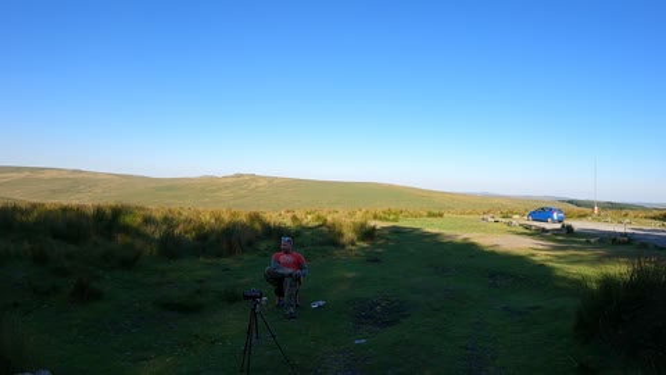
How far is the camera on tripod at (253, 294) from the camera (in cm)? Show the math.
Edge pixels: (242, 295), (262, 293)
Physical size ≈ 23.4 cm
Size in pixels = √((262 - 242)² + (295 - 293)²) = 20 px
Focal length ≈ 530 px
Depth = focal length · physical size / size in pixels = 530 · 23.4 / 20 = 620.1 cm
